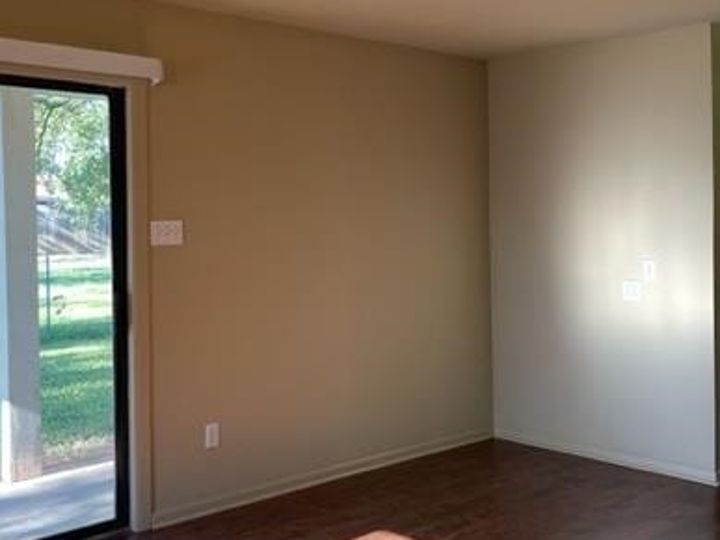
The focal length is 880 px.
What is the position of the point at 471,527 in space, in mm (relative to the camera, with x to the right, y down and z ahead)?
(510, 1166, 4038)

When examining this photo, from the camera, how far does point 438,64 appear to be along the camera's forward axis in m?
5.27

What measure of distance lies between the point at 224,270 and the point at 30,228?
91 cm

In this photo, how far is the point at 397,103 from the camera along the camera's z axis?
507cm

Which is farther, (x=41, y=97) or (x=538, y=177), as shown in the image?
(x=538, y=177)

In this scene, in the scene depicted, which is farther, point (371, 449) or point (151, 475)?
point (371, 449)

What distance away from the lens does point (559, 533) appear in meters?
3.92

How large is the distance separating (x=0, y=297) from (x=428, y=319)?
245 centimetres

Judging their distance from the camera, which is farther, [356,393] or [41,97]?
[356,393]

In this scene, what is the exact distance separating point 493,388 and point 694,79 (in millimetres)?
2305

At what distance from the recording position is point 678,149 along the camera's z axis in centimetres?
455

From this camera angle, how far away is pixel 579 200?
16.6 feet

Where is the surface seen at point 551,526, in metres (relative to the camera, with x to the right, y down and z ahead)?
(0.87, 1.16, 4.02)

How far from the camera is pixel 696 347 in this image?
4550mm

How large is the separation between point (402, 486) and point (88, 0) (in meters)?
2.84

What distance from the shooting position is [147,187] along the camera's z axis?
13.2ft

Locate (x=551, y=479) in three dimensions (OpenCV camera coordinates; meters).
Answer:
(1.03, 1.12, 4.73)

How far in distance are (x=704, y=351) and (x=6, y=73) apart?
11.7 ft

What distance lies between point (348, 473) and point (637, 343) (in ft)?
5.74

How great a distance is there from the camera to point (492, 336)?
222 inches

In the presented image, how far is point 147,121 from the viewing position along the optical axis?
4.01m
